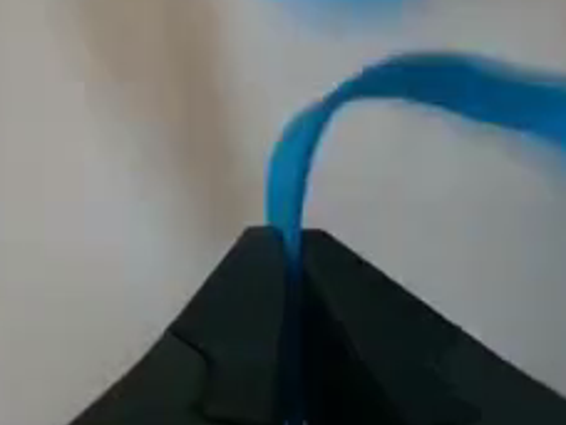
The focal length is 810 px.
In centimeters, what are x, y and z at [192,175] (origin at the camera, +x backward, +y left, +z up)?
(-14.7, 1.7, 0.7)

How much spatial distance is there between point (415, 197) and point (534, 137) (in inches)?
0.97

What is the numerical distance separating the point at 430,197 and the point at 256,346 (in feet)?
0.257

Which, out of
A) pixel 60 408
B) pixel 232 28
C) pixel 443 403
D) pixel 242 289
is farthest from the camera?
pixel 232 28

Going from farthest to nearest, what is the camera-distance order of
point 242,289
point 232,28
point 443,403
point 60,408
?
point 232,28 → point 60,408 → point 242,289 → point 443,403

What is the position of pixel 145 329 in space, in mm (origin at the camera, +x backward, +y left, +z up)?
(-137, 24, -20)

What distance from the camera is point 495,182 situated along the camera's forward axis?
146 mm

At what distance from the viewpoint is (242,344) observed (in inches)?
2.92

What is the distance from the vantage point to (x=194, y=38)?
0.156m

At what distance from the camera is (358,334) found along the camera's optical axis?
0.077m

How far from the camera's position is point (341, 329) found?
0.079 meters

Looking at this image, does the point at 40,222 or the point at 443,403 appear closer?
the point at 443,403

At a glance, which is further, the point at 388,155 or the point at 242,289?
the point at 388,155

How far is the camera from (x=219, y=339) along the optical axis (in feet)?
0.246

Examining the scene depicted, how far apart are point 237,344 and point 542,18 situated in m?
0.114

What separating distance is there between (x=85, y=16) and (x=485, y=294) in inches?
3.62

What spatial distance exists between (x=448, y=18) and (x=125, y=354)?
8.9 cm

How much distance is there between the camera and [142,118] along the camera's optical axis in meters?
0.150

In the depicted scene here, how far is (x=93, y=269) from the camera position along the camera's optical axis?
140mm

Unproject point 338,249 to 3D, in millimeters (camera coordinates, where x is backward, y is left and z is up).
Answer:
(-100, -7, -4)

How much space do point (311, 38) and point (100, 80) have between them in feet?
0.138

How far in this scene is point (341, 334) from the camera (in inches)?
3.10

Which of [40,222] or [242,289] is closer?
[242,289]
